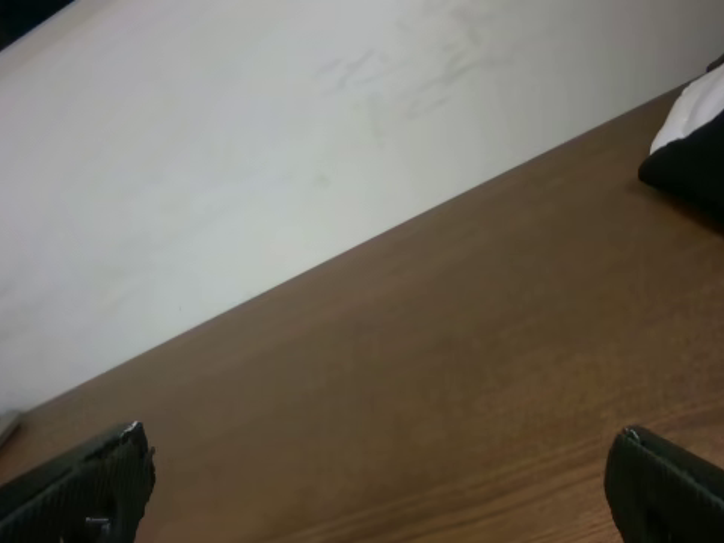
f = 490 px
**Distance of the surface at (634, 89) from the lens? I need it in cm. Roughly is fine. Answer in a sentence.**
The surface at (634, 89) has a depth from the camera of 55 cm.

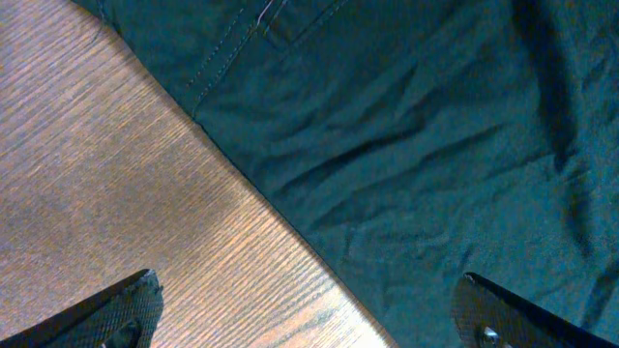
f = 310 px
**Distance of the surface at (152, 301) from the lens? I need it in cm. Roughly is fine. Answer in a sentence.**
The surface at (152, 301) has a depth from the camera of 9 cm.

